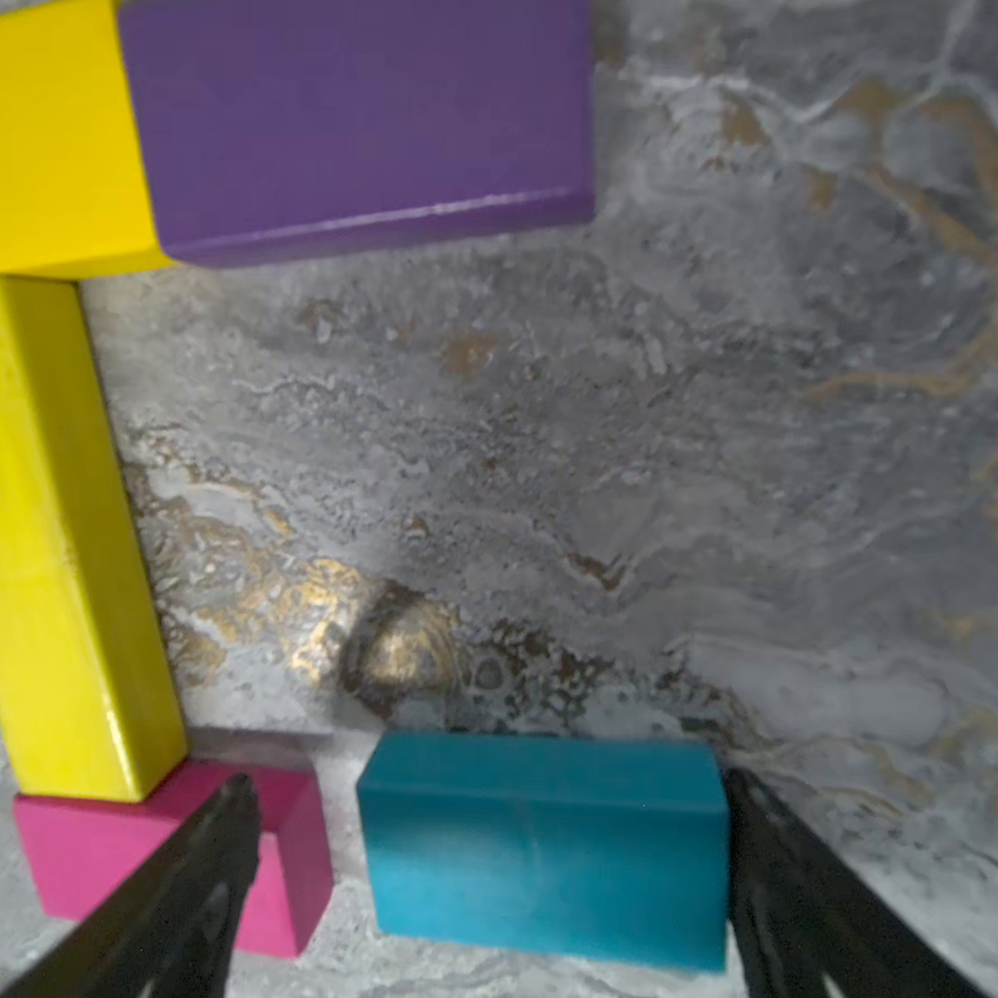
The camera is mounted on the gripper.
Check the length of the teal block at pixel (537, 843). Use cm. Digits only.
5.7

Compute the depth of the magenta block at pixel (88, 840) in camera coordinates. Use cm. Digits only.
11.1

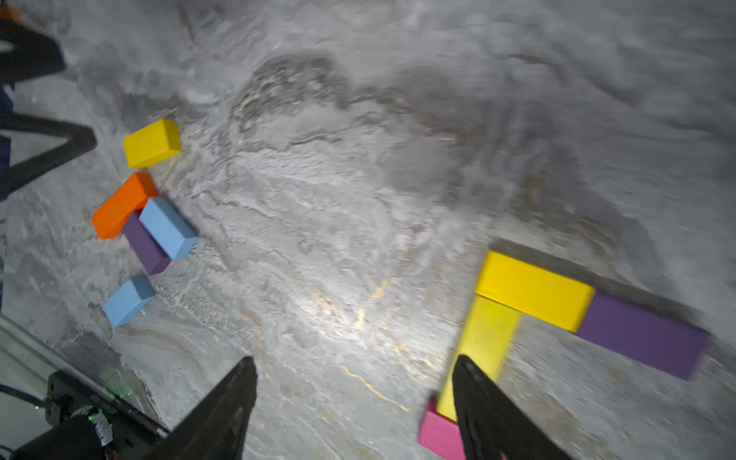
Check the length of the light blue block at pixel (162, 221). Use cm. Digits only.
6.4

Compute the depth of the light blue block at pixel (162, 221) in camera coordinates. Use cm. Digits only.
26.0

